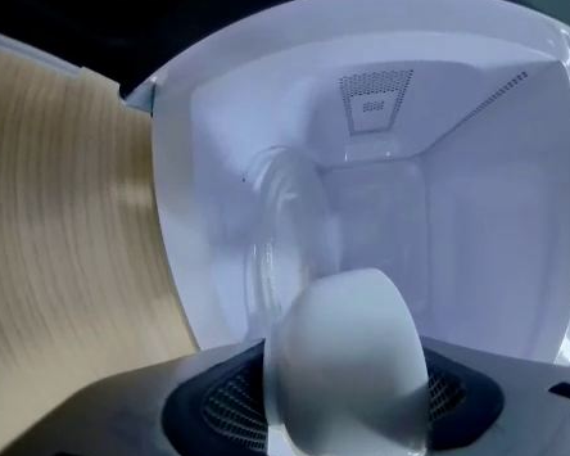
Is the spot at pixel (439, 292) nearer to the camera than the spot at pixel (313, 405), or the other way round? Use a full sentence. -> The nearer to the camera, of the spot at pixel (313, 405) and the spot at pixel (439, 292), is the spot at pixel (313, 405).
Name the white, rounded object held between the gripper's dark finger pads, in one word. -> Bowl
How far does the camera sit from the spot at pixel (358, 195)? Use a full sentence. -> In this image, the depth of the spot at pixel (358, 195) is roughly 0.301 meters.
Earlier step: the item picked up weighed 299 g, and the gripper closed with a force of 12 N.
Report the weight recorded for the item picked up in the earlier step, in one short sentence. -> The item weighed 299 g.
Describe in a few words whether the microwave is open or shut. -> It is open.
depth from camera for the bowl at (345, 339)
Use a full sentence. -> From where the picture was taken, the bowl at (345, 339) is about 0.072 meters away.
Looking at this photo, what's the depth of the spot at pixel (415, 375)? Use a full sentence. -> In this image, the depth of the spot at pixel (415, 375) is roughly 0.053 meters.
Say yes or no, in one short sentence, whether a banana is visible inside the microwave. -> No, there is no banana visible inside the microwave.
